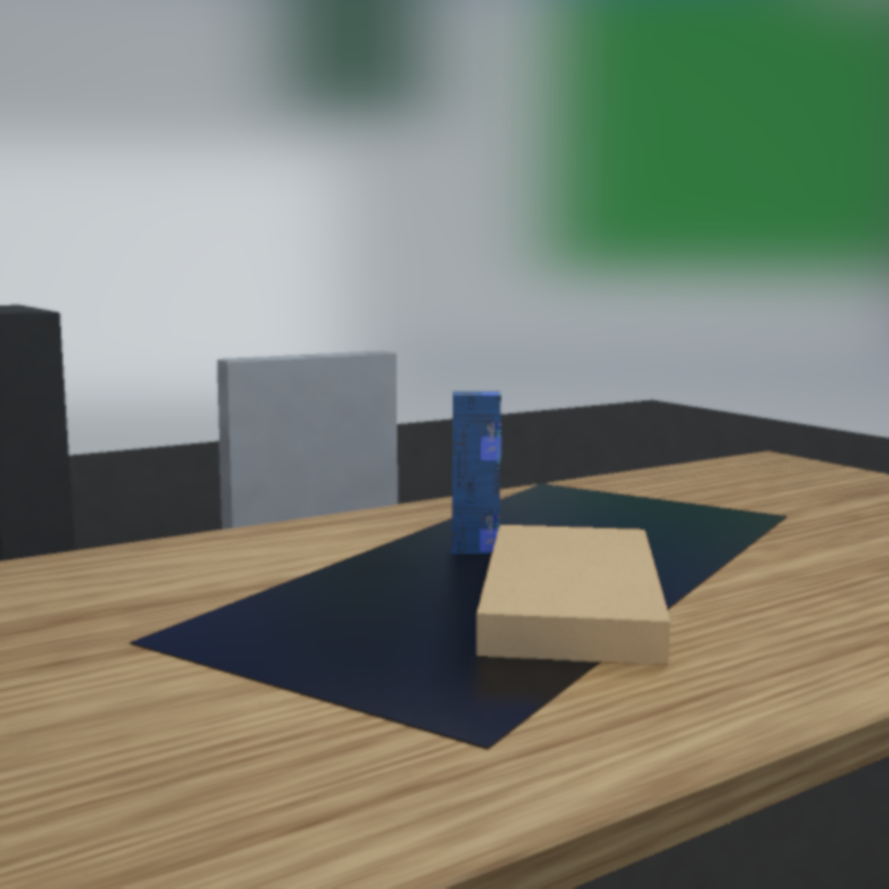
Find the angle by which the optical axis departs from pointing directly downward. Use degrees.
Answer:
80 deg
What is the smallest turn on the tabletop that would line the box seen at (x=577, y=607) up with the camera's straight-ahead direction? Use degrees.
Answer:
7 deg
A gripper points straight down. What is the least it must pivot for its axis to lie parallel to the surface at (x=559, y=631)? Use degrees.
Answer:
0 deg
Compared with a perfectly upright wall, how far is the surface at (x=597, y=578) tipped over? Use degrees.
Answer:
90 deg
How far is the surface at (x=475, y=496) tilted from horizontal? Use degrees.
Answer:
90 deg
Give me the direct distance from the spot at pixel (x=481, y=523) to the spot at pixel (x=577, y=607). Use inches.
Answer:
9.0 inches
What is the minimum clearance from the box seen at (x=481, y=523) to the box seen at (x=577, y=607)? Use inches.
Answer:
0.5 inches
